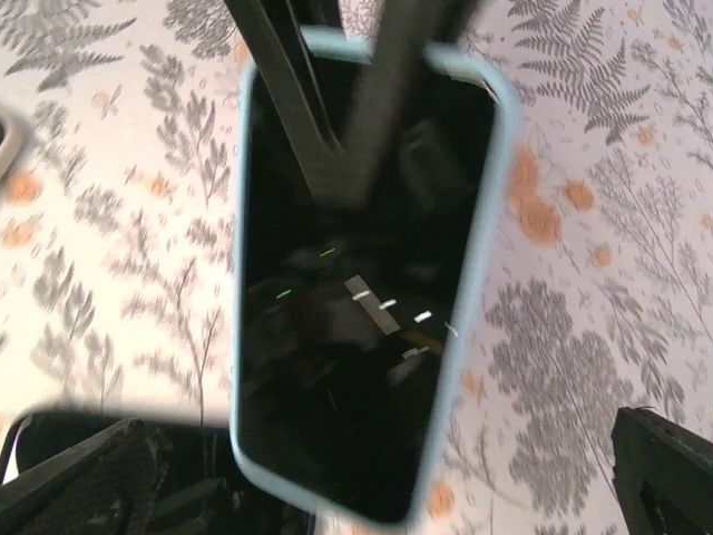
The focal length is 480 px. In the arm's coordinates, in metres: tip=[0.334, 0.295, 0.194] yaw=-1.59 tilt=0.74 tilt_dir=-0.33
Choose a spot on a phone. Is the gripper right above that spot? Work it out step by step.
Phone: pixel (351, 301)
Spot straight below the gripper: (343, 425)
Gap right in the picture: about -0.003 m
Gap up in the picture: about 0.035 m
Picture right, in the arm's axes = (cos(yaw), sin(yaw)) = (cos(-1.59), sin(-1.59)) = (-0.019, -1.000)
Picture up, in the arm's axes = (-sin(yaw), cos(yaw)) = (1.000, -0.019)
Move = gap right * picture right + gap up * picture up = -0.003 * (-0.019, -1.000) + 0.035 * (1.000, -0.019) = (0.035, 0.002) m
Goal = tip + move = (0.334, 0.295) + (0.035, 0.002) = (0.369, 0.297) m
Length of the move = sqrt(0.035^2 + 0.002^2) = 0.035 m
Lined up (within 0.02 m)? 0.035 >= 0.02, so no
